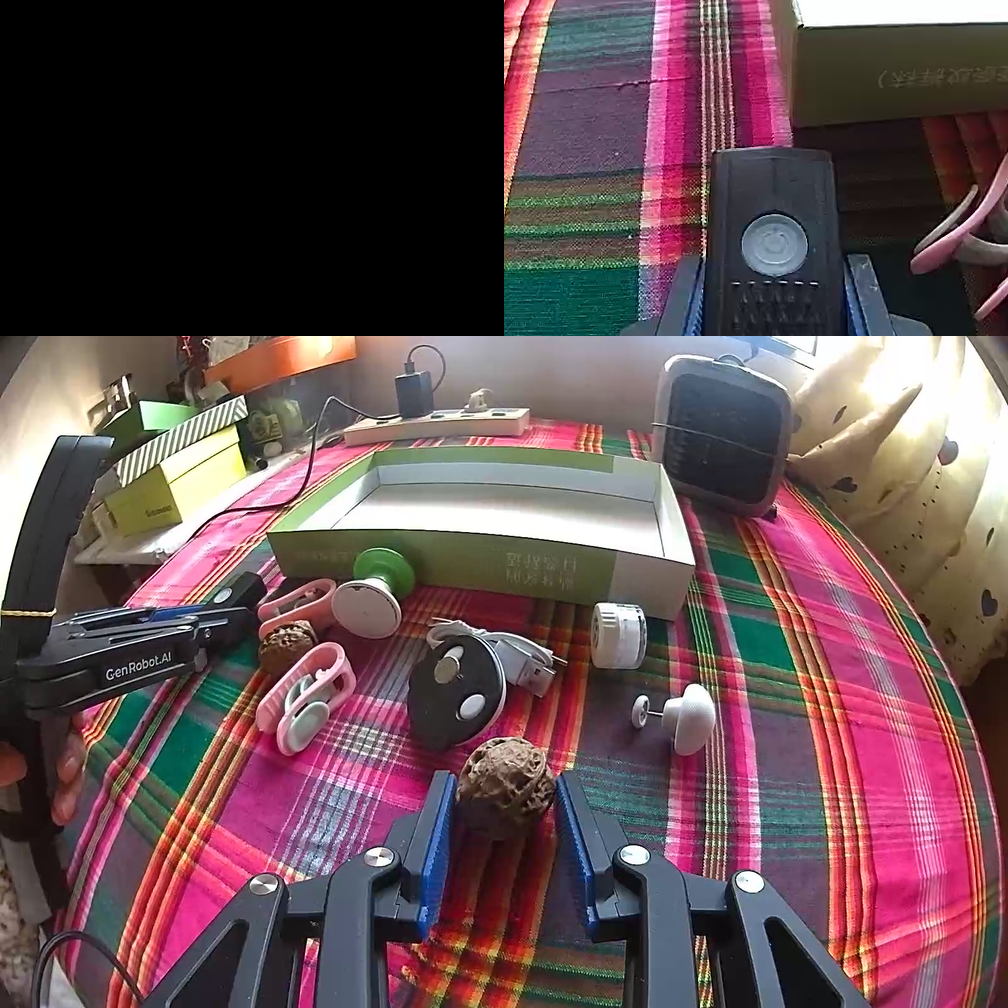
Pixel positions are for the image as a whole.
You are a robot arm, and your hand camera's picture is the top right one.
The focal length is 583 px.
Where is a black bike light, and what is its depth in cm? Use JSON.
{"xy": [778, 296], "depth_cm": 10.3}
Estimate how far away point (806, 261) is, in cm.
10.7
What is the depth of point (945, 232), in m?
0.122
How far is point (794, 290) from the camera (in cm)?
10.3
